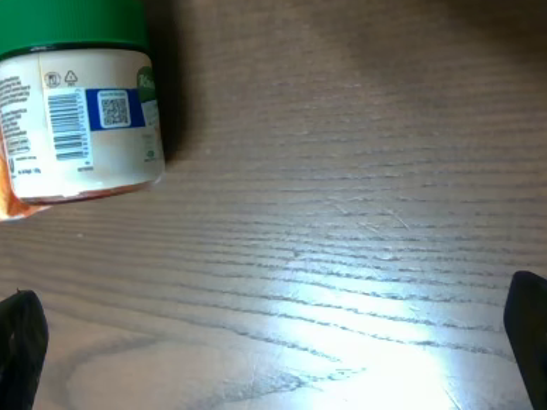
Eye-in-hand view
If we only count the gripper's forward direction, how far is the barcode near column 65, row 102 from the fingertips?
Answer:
9.7 cm
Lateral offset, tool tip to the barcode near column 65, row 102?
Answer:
left 7.7 cm
